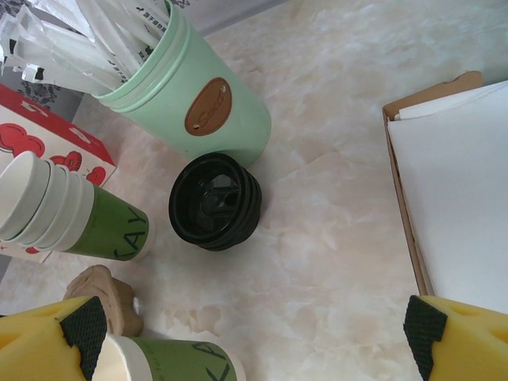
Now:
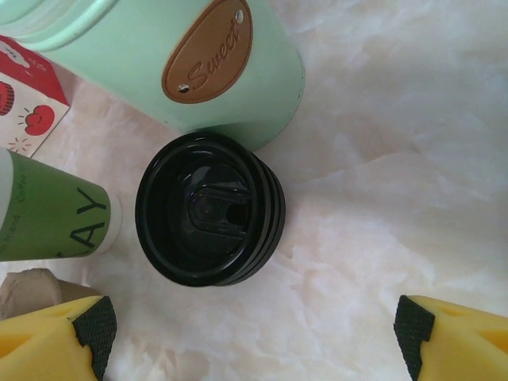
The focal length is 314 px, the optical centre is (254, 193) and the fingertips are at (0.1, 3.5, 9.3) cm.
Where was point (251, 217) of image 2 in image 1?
[238, 197]
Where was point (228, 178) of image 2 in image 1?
[225, 181]
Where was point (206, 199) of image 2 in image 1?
[213, 195]
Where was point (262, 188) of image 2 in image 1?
[244, 180]
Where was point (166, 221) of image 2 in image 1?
[188, 213]
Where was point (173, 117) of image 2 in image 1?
[190, 147]
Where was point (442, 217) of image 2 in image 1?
[353, 184]
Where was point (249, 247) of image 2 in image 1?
[237, 212]
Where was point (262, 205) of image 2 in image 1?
[244, 188]
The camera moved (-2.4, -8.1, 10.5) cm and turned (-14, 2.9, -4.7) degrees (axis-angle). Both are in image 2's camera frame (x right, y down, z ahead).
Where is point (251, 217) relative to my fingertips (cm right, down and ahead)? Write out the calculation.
In image 1: (238, 197)
Lens distortion: small
Without the rotation = (238, 197) rotated by (14, -2.9, 4.7) degrees = (224, 117)
Shift in y = 117 - 217 = -100 px
Pixels from centre = 117 - 193 = -76 px
Depth = (focal length * move down - pixels from centre * move ahead) / shift = (314 * (-8.1) - (-76) * 10.5) / (-100) = (-2543.4 - (-798)) / (-100) = -1745.4 / (-100) = 17.5 cm
Right of the camera = (x - centre x) * depth / focal length = (251 - 254) * 17.5 / 314 = -0.2 cm
Down from the camera = (y - centre y) * depth / focal length = (217 - 193) * 17.5 / 314 = 1.3 cm
From the fingertips = (right, down, depth) - fingertips = (-0.2, 1.3, 17.5) - (0.1, 3.5, 9.3) = (-0.3, -2.2, 8.2) cm
Would closing now pinch that exact spot? no
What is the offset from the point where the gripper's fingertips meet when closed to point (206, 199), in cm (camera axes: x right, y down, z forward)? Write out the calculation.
In image 1: (213, 195)
Lens distortion: small
Without the rotation = (213, 195) rotated by (14, -2.9, 4.7) degrees = (198, 112)
Shift in y = 112 - 199 = -87 px
Pixels from centre = 112 - 193 = -81 px
Depth = (focal length * move down - pixels from centre * move ahead) / shift = (314 * (-8.1) - (-81) * 10.5) / (-87) = (-2543.4 - (-850.5)) / (-87) = -1692.9 / (-87) = 19.5 cm
Right of the camera = (x - centre x) * depth / focal length = (206 - 254) * 19.5 / 314 = -3.0 cm
Down from the camera = (y - centre y) * depth / focal length = (199 - 193) * 19.5 / 314 = 0.4 cm
From the fingertips = (right, down, depth) - fingertips = (-3.0, 0.4, 19.5) - (0.1, 3.5, 9.3) = (-3.1, -3.1, 10.2) cm
Would closing now pinch that exact spot? no
